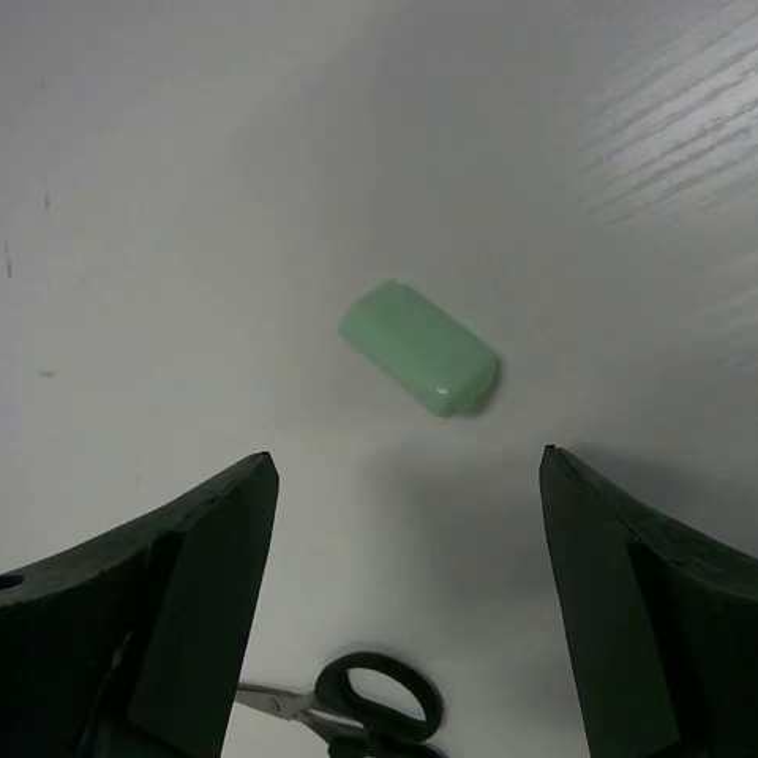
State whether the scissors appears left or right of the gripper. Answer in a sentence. For the scissors, it's left.
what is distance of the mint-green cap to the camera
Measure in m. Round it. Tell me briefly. Estimated at 0.16 meters.
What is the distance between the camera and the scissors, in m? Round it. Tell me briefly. Roughly 0.23 meters from the viewpoint.
